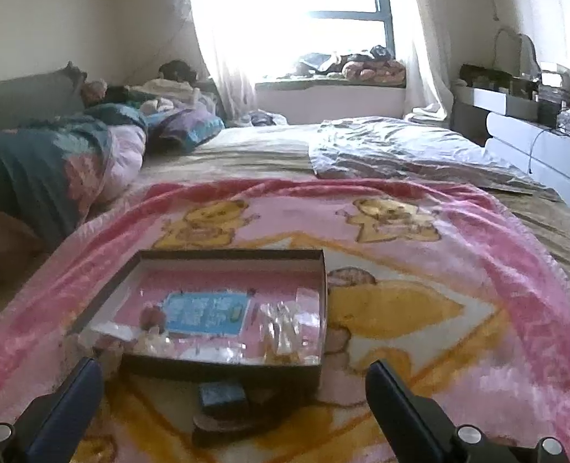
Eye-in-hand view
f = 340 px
Q1. For this image, determine the depth of point x=229, y=233. Answer in a sentence.
A1. The distance between the camera and point x=229, y=233 comes out to 63.7 centimeters.

Q2. Which sits in front relative to the camera, point x=343, y=243 or point x=251, y=103? Answer in a sentence.
A2. From the camera's viewpoint, the closer of point x=343, y=243 and point x=251, y=103 is point x=343, y=243.

Q3. Is point x=5, y=110 more remote from the camera than point x=36, y=342? Answer yes or no.
A3. Yes.

Q4. In this picture, how far from the camera is point x=162, y=55? Tell me briefly.
A4. Looking through the camera, point x=162, y=55 is about 258.6 centimeters away.

Q5. What's the camera depth reading for point x=167, y=458? Answer in a sentence.
A5. The distance between the camera and point x=167, y=458 comes out to 23.1 centimeters.

